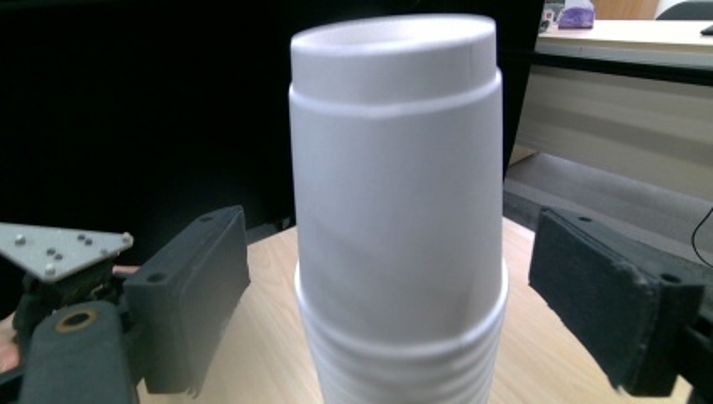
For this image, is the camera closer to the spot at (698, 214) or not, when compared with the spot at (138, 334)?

No.

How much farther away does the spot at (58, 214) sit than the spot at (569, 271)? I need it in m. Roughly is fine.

0.64

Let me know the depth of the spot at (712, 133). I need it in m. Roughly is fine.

1.17

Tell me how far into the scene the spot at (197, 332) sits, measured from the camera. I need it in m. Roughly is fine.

0.07

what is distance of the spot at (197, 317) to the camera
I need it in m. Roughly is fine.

0.07

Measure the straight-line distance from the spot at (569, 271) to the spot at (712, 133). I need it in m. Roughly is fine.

1.56

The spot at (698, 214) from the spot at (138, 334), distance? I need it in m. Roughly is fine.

2.09

